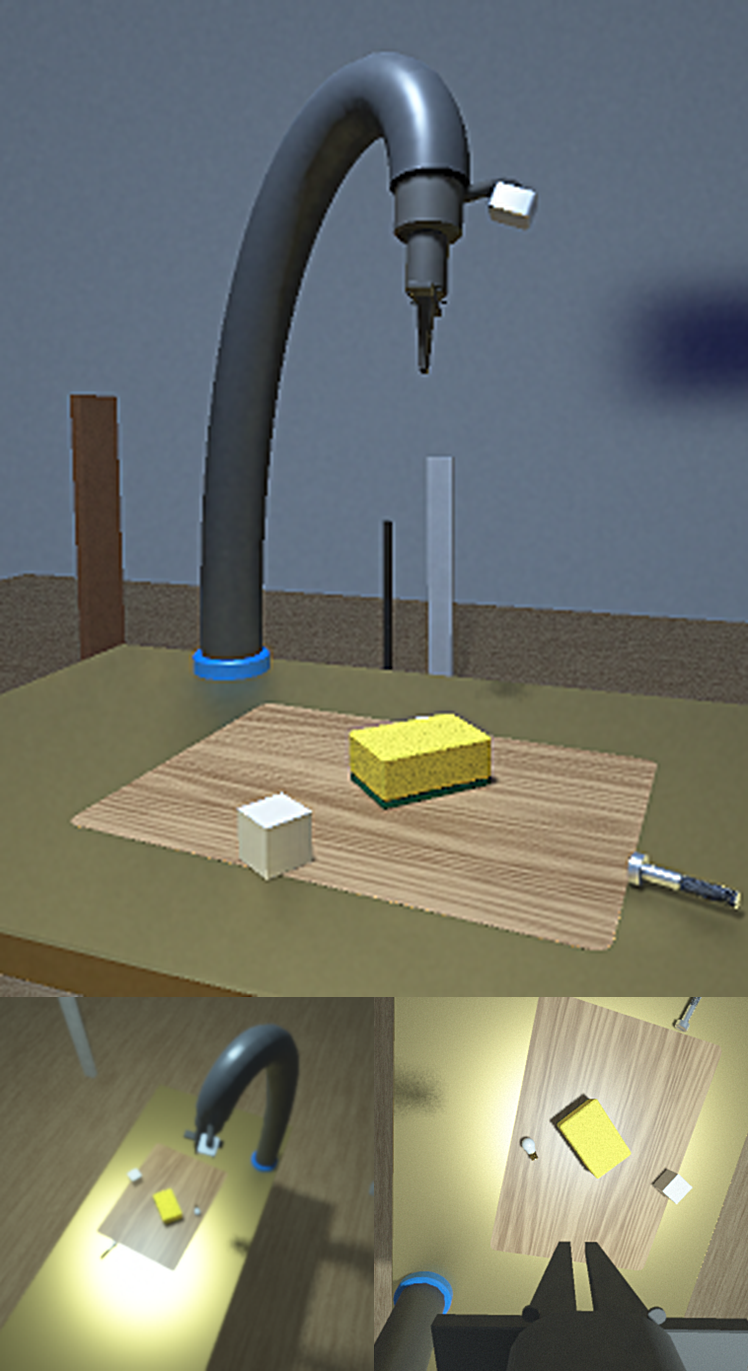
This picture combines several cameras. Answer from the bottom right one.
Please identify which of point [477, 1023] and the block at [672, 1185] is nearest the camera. Point [477, 1023]
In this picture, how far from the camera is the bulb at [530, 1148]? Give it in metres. ~0.453 metres
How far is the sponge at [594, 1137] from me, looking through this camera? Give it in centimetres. ~44.1 centimetres
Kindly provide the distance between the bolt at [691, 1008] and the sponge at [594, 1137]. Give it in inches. ~8.7 inches
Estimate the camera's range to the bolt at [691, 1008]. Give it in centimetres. ~44.1 centimetres
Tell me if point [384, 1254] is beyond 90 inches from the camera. No
